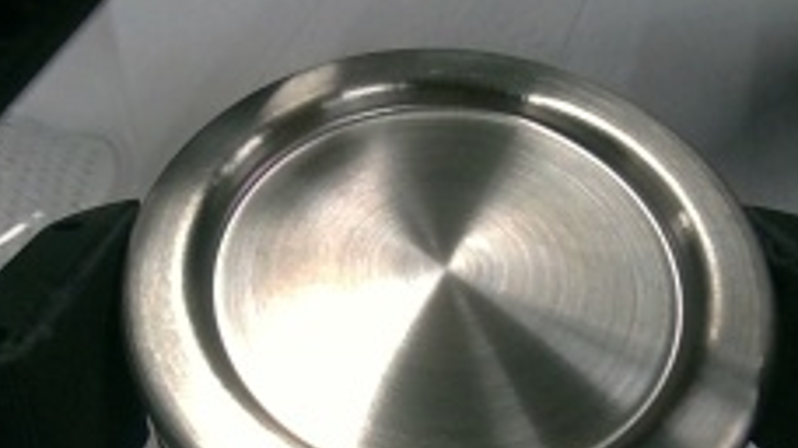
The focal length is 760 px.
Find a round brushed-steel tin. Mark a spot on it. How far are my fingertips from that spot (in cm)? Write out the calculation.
Where the fingertips would meet: at (422, 289), depth ≈ 10.8 cm
Round brushed-steel tin: at (446, 288), depth ≈ 8.7 cm
Forward = object depth − fingertip depth = 8.7 − 10.8 = -2.1 cm
Right of the fingertips ≈ 0.2 cm
Down from the fingertips ≈ 0.1 cm
Distance = √(forward² + right² + down²) = √((-2.1)² + 0.2² + 0.1²) = 2.1 cm
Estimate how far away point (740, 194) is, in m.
0.25
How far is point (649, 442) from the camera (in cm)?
7.7
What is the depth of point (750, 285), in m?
0.09
